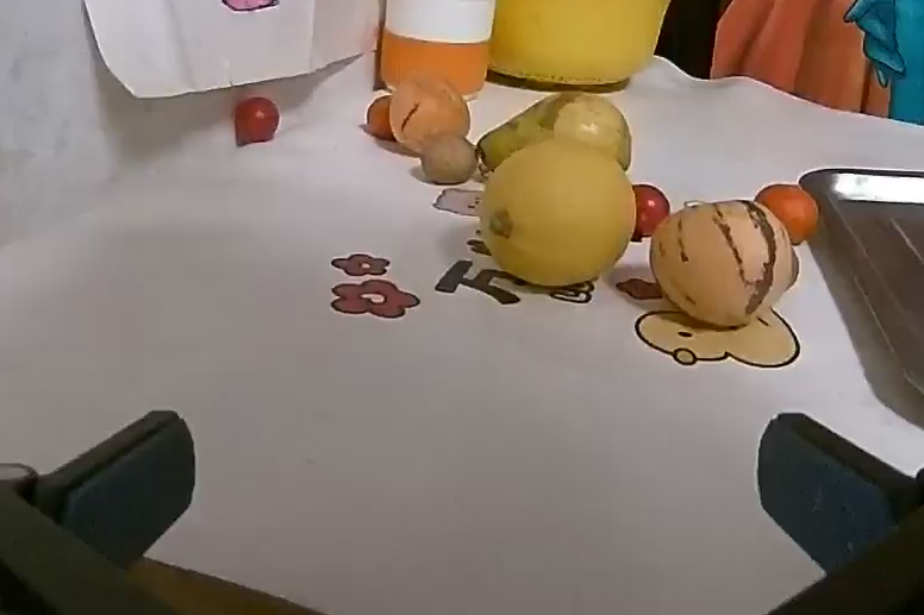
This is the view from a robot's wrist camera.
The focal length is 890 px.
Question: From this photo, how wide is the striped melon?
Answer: 5.3 centimetres

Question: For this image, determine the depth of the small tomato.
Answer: 46.1 centimetres

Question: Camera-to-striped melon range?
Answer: 29.3 centimetres

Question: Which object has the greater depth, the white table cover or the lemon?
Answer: The lemon

